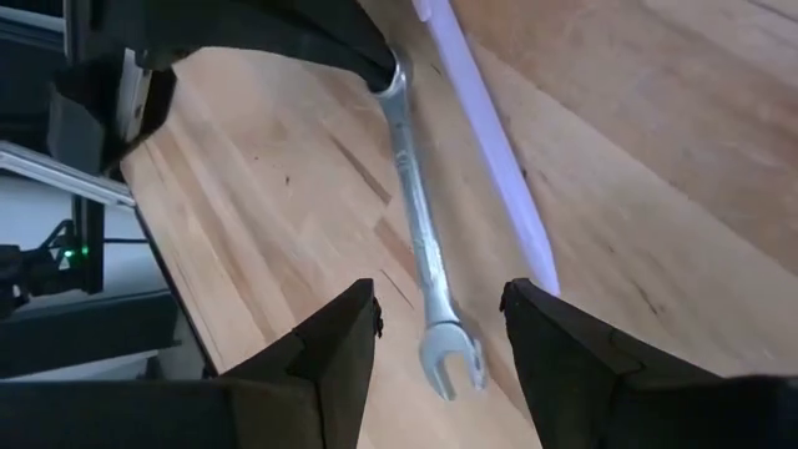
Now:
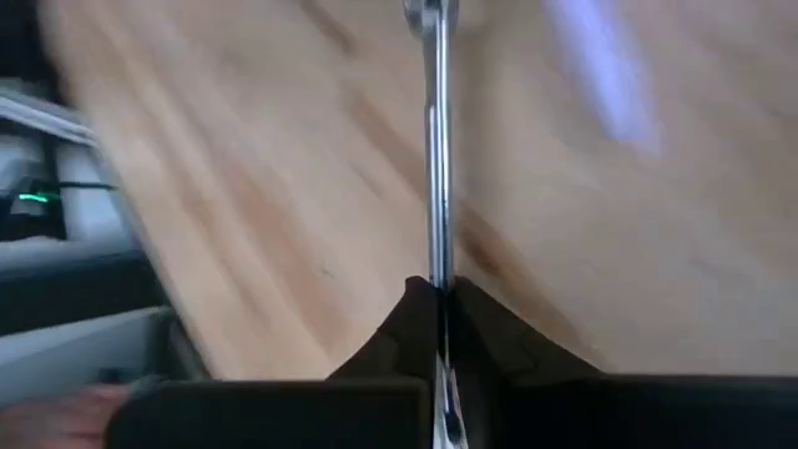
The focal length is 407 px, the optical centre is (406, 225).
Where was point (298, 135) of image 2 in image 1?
[336, 239]
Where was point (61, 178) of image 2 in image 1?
[106, 235]
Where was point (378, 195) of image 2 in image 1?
[394, 289]
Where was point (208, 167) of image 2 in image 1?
[257, 250]
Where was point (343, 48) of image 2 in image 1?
[372, 189]
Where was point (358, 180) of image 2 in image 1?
[380, 277]
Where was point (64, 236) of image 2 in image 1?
[97, 287]
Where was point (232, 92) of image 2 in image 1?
[283, 200]
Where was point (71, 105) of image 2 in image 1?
[125, 180]
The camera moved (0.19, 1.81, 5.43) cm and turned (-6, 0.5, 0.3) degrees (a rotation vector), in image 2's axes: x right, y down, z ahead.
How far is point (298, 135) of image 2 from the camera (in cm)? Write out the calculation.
In image 1: (336, 239)
Lens distortion: small
With the camera's turn undone = (336, 239) rotated by (6, -0.5, -0.3) degrees = (332, 197)
Disparity in y = 197 − 135 = 62 px
Pixels from centre = 197 − 225 = -28 px
Depth = (focal length × move down − pixels from centre × move ahead) / disparity = (407 × 1.81 − (-28) × 5.43) / 62 = (736.67 − (-152.04)) / 62 = 888.71 / 62 = 14.3 cm
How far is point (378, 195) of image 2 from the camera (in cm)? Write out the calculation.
In image 1: (394, 289)
Lens distortion: small
With the camera's turn undone = (394, 289) rotated by (6, -0.5, -0.3) degrees = (391, 246)
Disparity in y = 246 − 195 = 51 px
Pixels from centre = 246 − 225 = 21 px
Depth = (focal length × move down − pixels from centre × move ahead) / disparity = (407 × 1.81 − 21 × 5.43) / 51 = (736.67 − 114.03) / 51 = 622.64 / 51 = 12.2 cm
